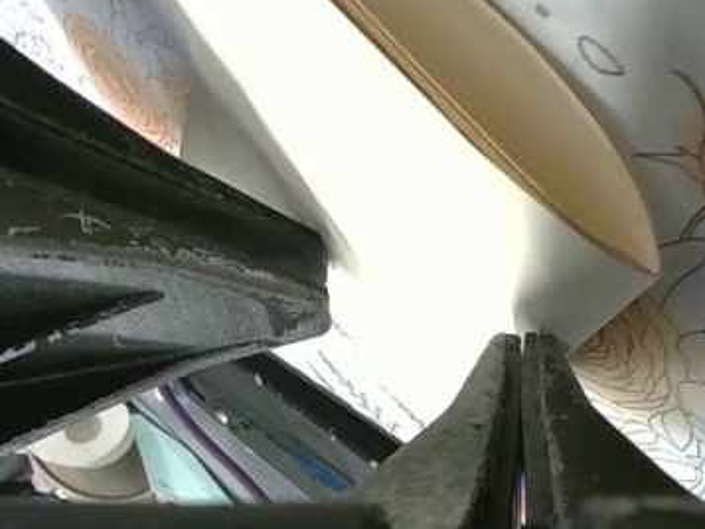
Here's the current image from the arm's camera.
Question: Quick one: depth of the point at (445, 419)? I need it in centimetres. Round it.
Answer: around 10 cm

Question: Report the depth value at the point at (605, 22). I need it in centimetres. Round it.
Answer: around 9 cm

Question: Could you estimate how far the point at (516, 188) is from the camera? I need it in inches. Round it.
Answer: around 5 in

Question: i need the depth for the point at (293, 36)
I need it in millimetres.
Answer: around 137 mm

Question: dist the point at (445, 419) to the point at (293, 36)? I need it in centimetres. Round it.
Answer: around 7 cm

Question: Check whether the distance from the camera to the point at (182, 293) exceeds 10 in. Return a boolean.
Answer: false

